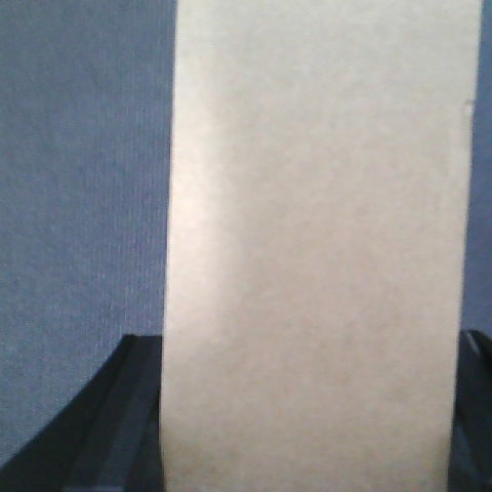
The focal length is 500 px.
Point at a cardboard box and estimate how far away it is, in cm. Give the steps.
Pixel: (316, 236)
Opposite edges: (168, 239), (463, 251)
Size in pixels = √((463 − 168)² + (251 − 239)²) = 295 px
True size ≈ 4.5 cm
Depth = focal length × true size / size in pixels = 500 × 4.5 / 295 = 7.6 cm
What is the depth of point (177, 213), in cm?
7.8
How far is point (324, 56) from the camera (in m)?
0.077
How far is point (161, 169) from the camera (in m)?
0.260
